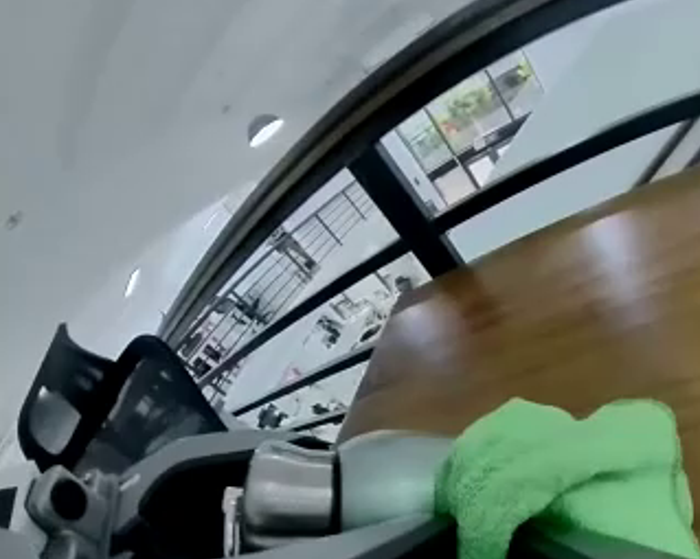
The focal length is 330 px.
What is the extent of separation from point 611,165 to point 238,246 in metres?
1.74

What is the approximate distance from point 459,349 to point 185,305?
82.7cm

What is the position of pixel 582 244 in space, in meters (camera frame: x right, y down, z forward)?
(0.235, -0.048, 0.292)

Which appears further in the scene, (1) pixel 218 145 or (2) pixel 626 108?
(1) pixel 218 145

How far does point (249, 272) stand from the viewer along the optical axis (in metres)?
5.46

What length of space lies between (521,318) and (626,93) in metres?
1.80

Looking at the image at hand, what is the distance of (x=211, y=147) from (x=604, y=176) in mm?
5207

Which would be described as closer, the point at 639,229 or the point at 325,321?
the point at 639,229

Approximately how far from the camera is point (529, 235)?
39.3cm

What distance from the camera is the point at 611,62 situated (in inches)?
47.77

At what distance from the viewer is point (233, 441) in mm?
159

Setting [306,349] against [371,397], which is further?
[306,349]

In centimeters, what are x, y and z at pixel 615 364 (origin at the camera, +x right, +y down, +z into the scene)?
(16.8, 5.0, 16.2)

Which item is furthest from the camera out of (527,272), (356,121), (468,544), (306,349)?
(306,349)

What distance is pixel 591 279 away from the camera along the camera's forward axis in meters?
0.24

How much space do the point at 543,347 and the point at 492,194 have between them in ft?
1.04

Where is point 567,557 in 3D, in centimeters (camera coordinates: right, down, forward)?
(4.6, 6.6, 4.9)

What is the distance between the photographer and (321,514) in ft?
0.33

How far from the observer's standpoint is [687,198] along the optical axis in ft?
0.72

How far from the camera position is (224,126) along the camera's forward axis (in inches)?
198.52

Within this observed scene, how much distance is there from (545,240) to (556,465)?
0.35 meters

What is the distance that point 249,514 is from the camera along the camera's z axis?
3.99 inches

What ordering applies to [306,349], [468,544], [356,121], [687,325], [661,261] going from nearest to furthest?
[468,544], [687,325], [661,261], [356,121], [306,349]
